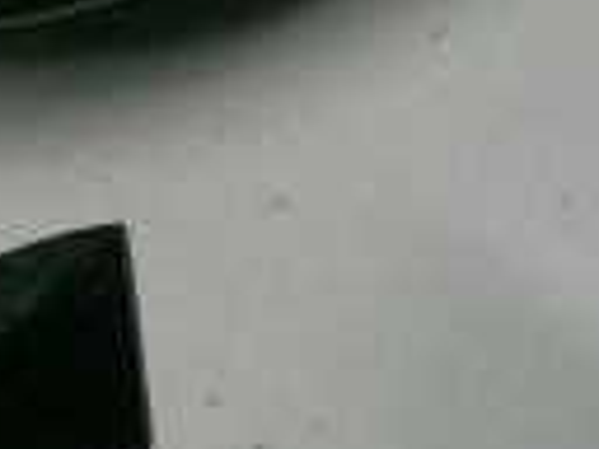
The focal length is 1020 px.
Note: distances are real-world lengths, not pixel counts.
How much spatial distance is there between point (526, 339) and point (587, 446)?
17 mm

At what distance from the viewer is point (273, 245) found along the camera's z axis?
15.9 centimetres

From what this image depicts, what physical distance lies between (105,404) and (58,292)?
0.43 inches

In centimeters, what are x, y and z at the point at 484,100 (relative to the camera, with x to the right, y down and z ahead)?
(2.9, -2.0, 15.9)

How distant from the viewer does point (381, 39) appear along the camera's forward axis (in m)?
0.174

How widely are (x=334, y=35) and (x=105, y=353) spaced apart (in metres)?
0.102

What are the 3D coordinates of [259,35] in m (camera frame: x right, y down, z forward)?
(-0.006, -0.034, 0.185)

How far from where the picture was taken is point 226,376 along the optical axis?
150 millimetres

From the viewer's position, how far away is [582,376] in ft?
0.425

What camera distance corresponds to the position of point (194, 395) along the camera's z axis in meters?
0.150

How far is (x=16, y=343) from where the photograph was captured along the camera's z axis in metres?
0.079

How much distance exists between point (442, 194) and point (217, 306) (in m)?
0.037

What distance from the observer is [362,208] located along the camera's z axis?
0.157 meters

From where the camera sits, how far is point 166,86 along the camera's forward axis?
0.609 feet

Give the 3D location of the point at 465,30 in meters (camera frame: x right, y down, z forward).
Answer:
(0.028, -0.033, 0.169)

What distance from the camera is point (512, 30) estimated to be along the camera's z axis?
165 millimetres

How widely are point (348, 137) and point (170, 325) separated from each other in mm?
39
